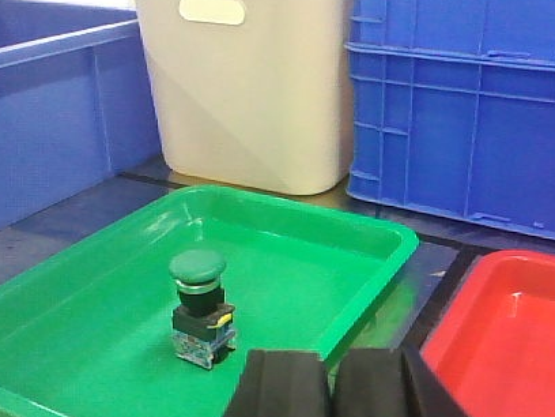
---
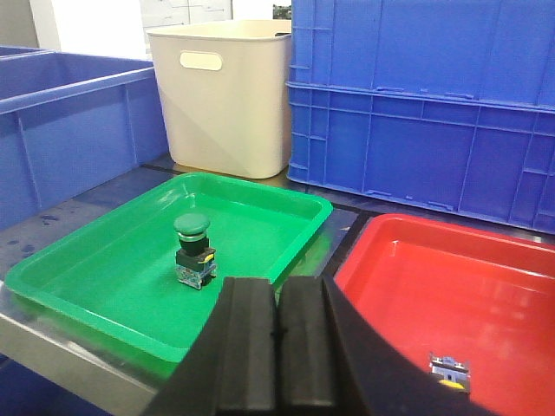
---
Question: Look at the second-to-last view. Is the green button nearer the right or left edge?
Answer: left

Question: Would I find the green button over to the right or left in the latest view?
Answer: left

